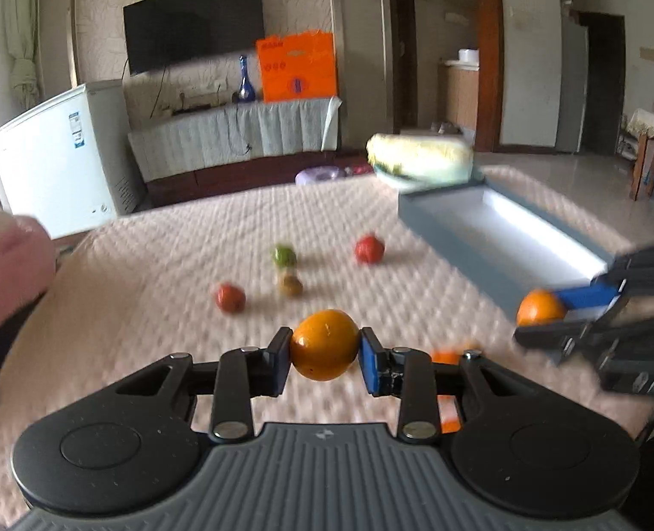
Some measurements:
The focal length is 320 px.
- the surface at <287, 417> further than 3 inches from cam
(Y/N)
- Y
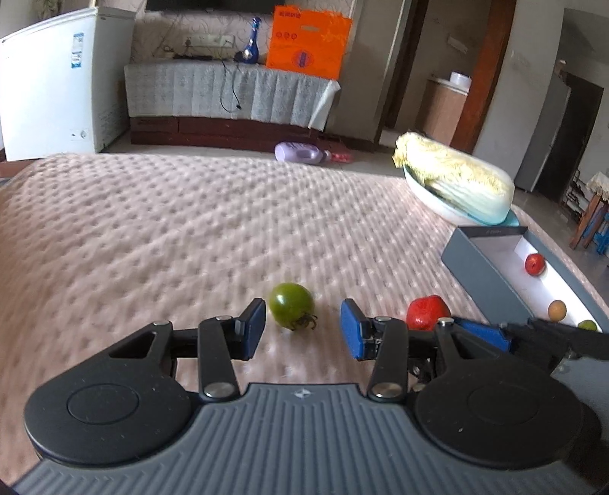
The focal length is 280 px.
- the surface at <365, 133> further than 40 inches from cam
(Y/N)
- Y
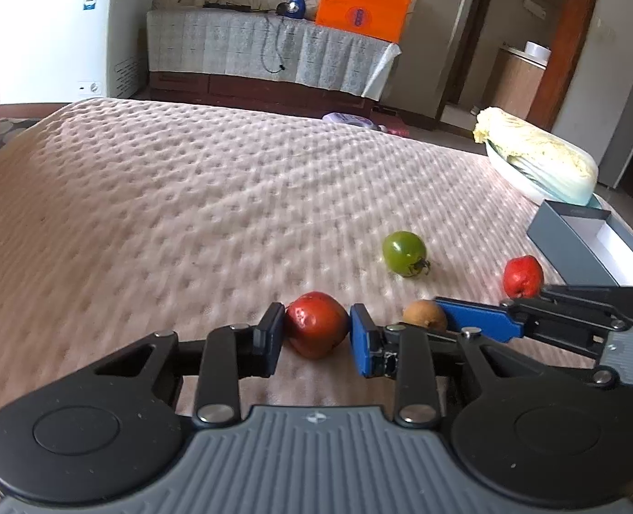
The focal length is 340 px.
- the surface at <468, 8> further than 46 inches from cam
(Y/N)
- Y
